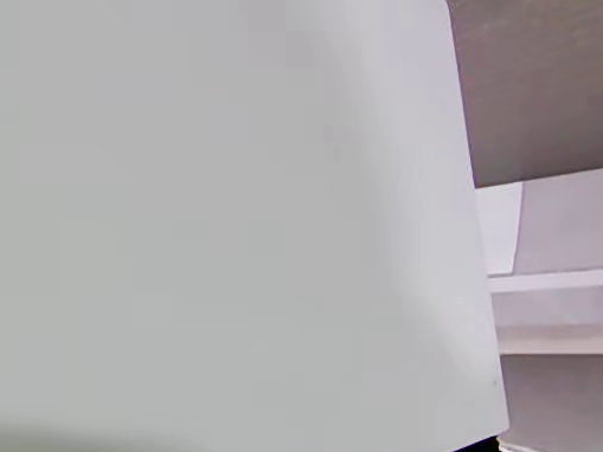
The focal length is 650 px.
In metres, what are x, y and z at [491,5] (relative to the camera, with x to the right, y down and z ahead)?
(0.061, -0.071, 0.237)

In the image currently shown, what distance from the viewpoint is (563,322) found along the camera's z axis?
0.35m

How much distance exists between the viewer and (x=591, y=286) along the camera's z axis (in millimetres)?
353

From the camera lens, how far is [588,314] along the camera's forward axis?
349 mm

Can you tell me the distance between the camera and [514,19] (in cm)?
24.4

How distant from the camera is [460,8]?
0.782ft

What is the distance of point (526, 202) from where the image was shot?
1.299 feet

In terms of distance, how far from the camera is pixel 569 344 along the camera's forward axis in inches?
13.59

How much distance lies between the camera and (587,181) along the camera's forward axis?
381 mm

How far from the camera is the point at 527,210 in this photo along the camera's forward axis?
394 millimetres
